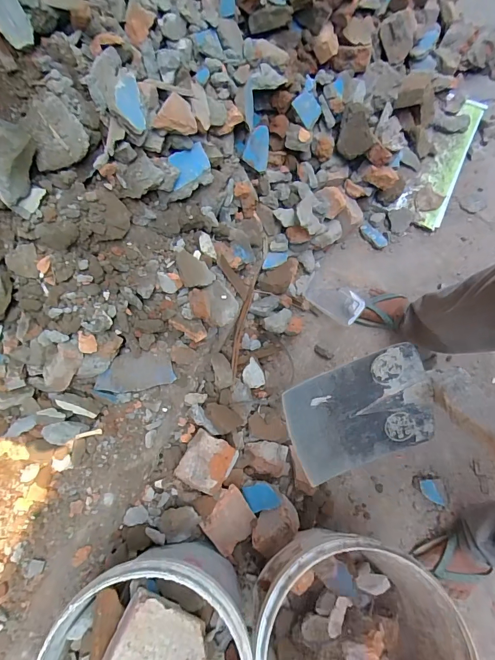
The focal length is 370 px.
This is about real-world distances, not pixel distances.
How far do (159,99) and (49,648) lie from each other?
0.949 m

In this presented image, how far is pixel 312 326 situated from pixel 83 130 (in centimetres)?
70.4

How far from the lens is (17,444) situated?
2.628 ft

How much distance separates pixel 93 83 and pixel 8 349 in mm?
513

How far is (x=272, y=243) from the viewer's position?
1.026 metres

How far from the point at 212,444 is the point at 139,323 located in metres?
0.304

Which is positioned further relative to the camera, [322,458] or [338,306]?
[338,306]

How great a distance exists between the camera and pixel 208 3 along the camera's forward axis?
0.786 metres

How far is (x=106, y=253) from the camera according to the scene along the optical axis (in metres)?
0.726

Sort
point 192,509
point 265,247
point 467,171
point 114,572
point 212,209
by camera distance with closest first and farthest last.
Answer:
point 114,572 < point 192,509 < point 212,209 < point 265,247 < point 467,171

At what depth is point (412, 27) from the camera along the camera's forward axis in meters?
1.079

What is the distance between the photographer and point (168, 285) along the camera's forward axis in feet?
2.668

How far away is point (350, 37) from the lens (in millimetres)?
975

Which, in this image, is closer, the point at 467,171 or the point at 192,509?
the point at 192,509

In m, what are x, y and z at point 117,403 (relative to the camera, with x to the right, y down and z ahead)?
(-0.284, 0.160, 0.817)

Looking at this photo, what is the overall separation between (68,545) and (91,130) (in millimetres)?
802

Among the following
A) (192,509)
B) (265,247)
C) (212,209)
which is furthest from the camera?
(265,247)

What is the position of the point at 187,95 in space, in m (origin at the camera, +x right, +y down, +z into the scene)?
(-0.116, -0.454, 0.721)

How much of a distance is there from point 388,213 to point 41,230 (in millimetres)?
972

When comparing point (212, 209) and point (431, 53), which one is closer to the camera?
point (212, 209)

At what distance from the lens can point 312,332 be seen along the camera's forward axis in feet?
3.453

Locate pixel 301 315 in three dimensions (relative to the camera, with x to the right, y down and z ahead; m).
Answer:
(0.152, -0.041, 1.057)

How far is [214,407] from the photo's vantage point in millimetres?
850
